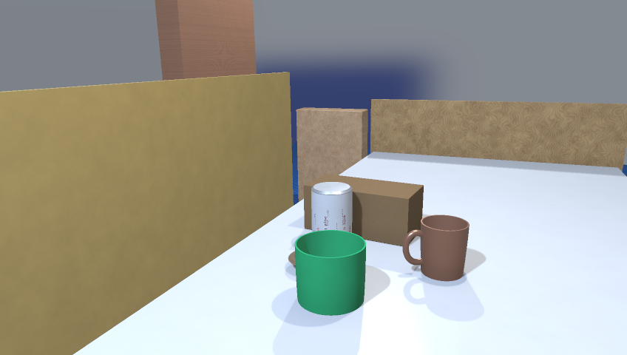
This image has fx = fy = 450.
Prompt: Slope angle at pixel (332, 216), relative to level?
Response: Roughly 90°.

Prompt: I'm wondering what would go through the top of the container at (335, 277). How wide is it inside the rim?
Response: Roughly 9 centimetres.

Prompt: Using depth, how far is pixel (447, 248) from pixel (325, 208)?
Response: Roughly 22 centimetres.

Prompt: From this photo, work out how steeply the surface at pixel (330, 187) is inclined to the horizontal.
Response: Roughly 0°.

